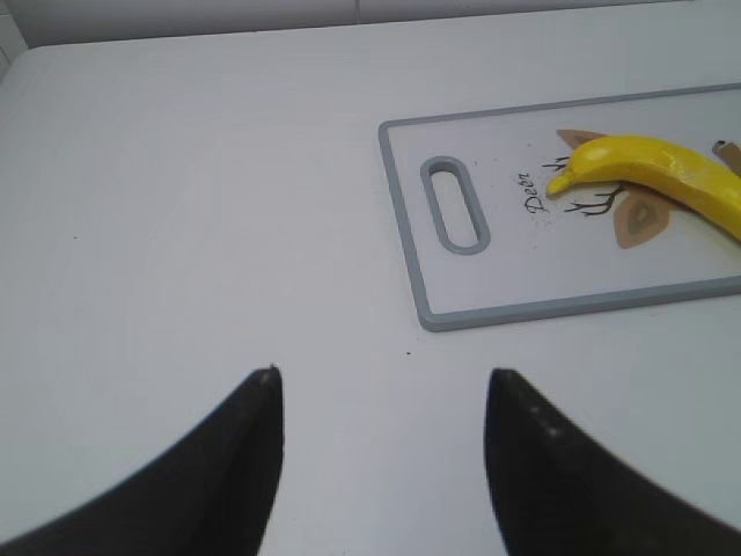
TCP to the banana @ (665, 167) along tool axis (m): 0.33
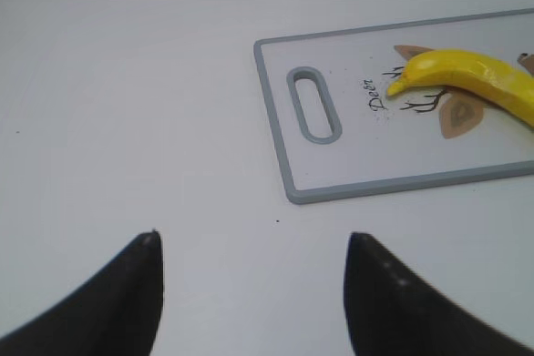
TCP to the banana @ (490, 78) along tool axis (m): 0.33
